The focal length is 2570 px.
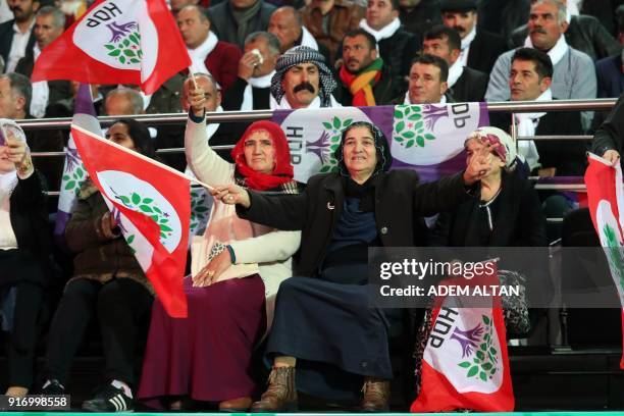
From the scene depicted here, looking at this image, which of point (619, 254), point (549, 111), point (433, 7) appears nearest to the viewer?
point (619, 254)

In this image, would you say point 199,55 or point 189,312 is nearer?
point 189,312

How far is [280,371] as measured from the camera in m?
12.1

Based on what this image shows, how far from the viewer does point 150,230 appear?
12281mm

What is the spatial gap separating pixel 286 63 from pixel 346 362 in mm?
3976

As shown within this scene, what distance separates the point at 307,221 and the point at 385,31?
6.03 meters

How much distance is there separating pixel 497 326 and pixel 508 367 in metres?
0.21

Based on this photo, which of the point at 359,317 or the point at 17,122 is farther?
the point at 17,122

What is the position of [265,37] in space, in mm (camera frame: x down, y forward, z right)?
(-1210, 18172, -329)

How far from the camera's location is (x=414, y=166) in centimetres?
1430

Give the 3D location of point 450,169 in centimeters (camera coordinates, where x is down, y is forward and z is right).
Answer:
(-21, 1420, 76)

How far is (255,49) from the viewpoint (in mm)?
17984

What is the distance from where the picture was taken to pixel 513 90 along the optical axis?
16.0 meters

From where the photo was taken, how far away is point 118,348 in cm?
1287

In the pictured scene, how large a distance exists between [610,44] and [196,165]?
5878mm

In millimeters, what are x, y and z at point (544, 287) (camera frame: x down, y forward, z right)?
(400, 12977, 1179)

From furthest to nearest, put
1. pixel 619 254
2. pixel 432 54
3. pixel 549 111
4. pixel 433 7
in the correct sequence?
pixel 433 7
pixel 432 54
pixel 549 111
pixel 619 254

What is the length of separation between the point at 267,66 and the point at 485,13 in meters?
2.93

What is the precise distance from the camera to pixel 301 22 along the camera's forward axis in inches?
755

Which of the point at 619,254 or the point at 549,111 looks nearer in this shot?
the point at 619,254

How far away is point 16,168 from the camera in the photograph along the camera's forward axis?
13.6 metres

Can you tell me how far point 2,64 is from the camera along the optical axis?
19516 millimetres

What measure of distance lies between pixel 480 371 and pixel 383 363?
0.50 m
